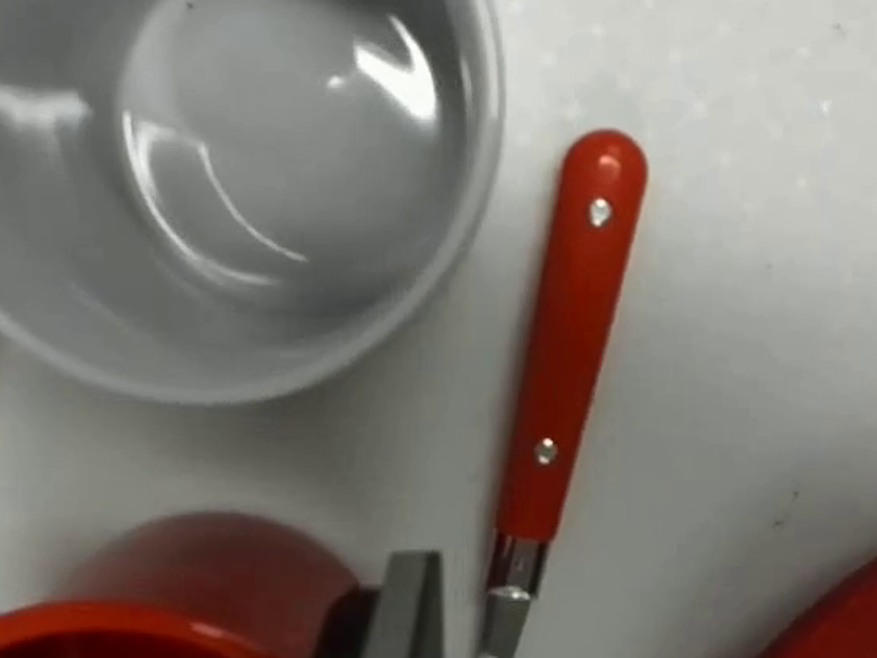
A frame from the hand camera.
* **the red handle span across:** 0.6 inches
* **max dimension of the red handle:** 3.4 inches
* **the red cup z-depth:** 8.3 inches
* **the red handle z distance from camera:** 9.3 inches
